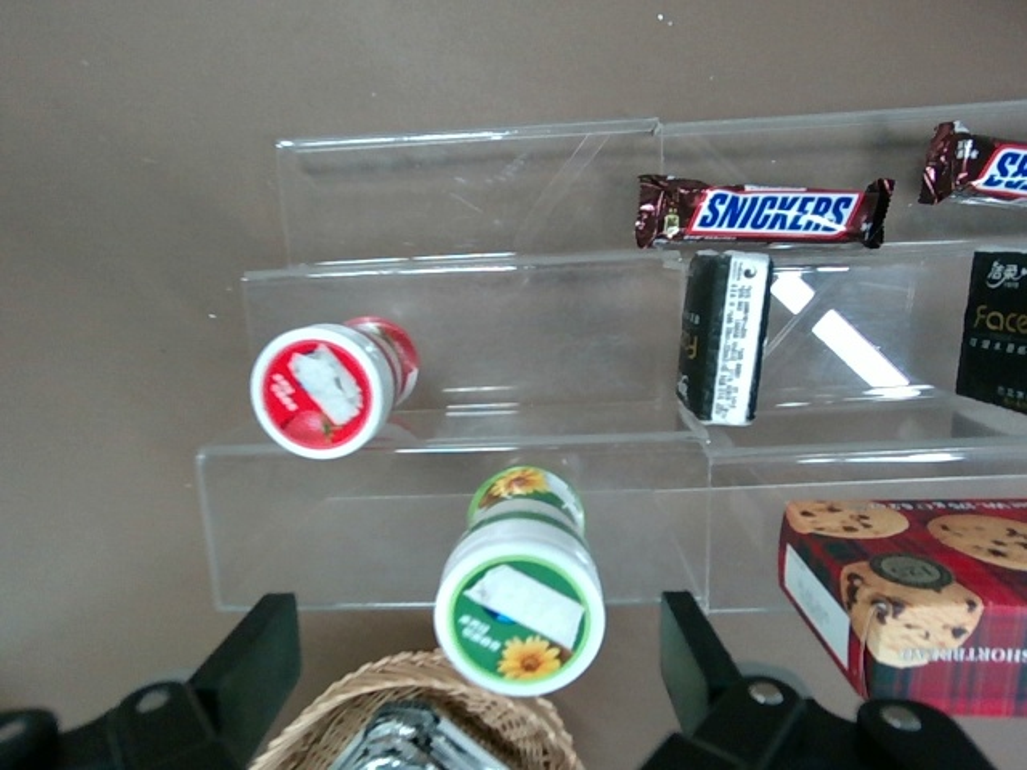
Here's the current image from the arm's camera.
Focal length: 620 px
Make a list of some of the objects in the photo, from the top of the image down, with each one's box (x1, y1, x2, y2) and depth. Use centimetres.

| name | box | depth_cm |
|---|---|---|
| clear acrylic display stand | [197, 103, 1027, 611] | 41.0 |
| Snickers candy bar | [919, 122, 1027, 205] | 34.5 |
| Snickers candy bar | [635, 175, 894, 249] | 35.7 |
| small black box | [956, 250, 1027, 414] | 29.2 |
| small black box | [677, 252, 772, 425] | 26.6 |
| white bottle red lid | [250, 318, 417, 459] | 24.9 |
| red cookie box | [778, 499, 1027, 715] | 19.3 |
| white bottle green lid | [433, 517, 605, 696] | 19.4 |
| woven wicker basket | [250, 650, 583, 770] | 44.4 |

